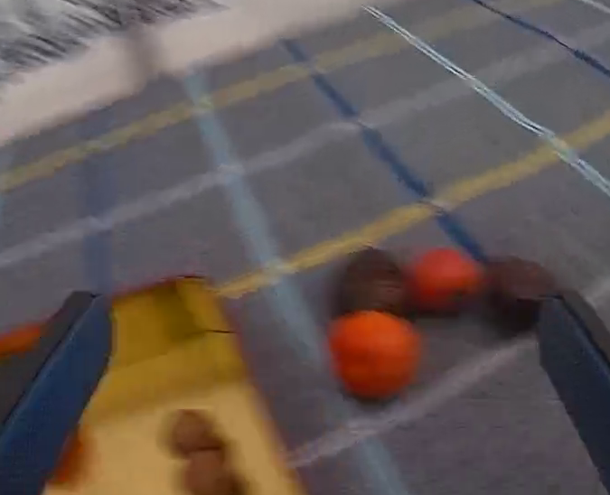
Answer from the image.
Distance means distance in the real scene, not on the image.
Q1. Can you measure the spot at pixel (163, 221) to the spot at pixel (553, 108)? Answer in a sentence.
A1. distance from the spot at pixel (163, 221) to the spot at pixel (553, 108) is roughly 0.291 m

Q2. Depth reading at the spot at pixel (163, 221)? Answer in a sentence.
A2. Looking through the camera, the spot at pixel (163, 221) is about 0.368 m away.

Q3. what depth is the spot at pixel (363, 302) at
Answer in a sentence.
A3. Relative to the camera, the spot at pixel (363, 302) sits at a depth of 0.261 m.

Q4. Give me the direct distance from the spot at pixel (358, 51) to the spot at pixel (30, 23). Reply in plain English.
A4. Straight-line distance, the spot at pixel (358, 51) to the spot at pixel (30, 23): 0.373 m.

Q5. The spot at pixel (358, 51): more than 0.7 m from the lens or not?
A5. No.

